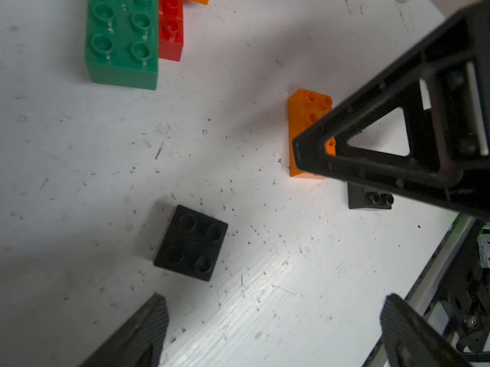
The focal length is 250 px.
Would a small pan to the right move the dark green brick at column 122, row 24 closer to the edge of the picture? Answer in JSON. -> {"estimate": "yes"}
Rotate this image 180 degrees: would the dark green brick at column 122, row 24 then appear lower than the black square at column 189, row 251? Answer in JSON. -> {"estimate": "yes"}
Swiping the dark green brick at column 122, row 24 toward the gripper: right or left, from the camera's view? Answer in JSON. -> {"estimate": "right"}
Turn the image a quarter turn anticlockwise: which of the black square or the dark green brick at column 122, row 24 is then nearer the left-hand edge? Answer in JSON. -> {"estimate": "the dark green brick"}
